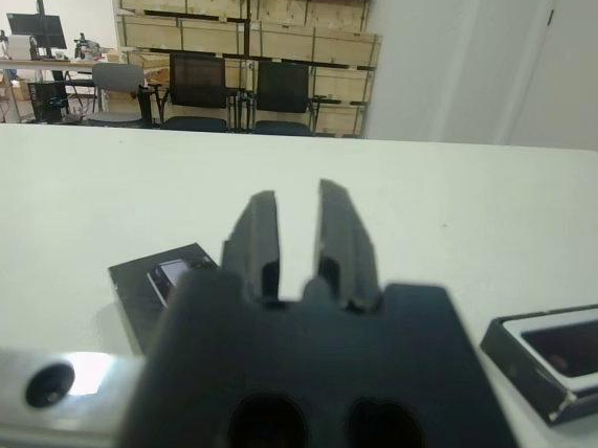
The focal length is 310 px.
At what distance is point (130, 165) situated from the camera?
0.43 metres

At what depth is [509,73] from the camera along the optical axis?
1.93 m

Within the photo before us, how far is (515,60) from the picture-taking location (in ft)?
6.17

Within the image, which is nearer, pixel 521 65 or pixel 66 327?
pixel 66 327

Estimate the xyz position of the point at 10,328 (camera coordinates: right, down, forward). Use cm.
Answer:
(-17.5, 6.3, 18.2)

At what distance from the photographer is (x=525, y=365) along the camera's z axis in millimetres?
163

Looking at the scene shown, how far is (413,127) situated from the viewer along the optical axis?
2530mm

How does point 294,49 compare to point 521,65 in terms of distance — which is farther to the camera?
point 294,49

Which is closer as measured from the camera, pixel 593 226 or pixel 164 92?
pixel 593 226

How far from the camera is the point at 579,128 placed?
5.275ft

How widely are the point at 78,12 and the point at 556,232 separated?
13.277ft

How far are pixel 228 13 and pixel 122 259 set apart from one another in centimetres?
264.7

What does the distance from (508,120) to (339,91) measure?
4.190 feet

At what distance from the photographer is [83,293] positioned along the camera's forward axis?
8.40 inches

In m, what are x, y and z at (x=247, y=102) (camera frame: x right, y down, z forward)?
(-0.398, -0.948, 2.385)

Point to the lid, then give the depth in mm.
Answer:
(155, 287), 187 mm

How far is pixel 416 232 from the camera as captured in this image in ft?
1.08

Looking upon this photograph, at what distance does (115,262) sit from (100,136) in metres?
0.41
